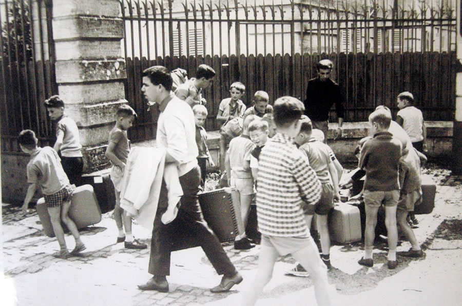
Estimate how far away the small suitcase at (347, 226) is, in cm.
473.8
